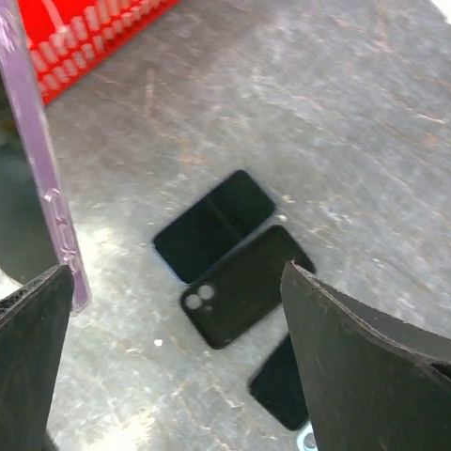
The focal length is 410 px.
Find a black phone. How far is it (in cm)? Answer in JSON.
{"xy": [232, 210], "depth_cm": 48.0}
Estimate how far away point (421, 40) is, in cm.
53.1
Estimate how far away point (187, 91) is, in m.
0.519
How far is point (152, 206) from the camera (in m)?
0.487
